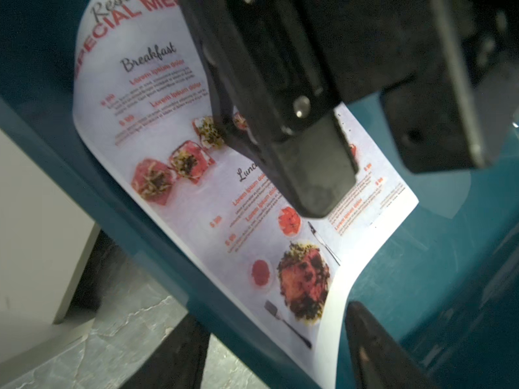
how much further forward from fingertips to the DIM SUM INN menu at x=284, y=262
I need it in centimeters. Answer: Roughly 3.4 cm ahead of the tips.
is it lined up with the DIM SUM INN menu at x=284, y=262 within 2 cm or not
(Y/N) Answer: Y
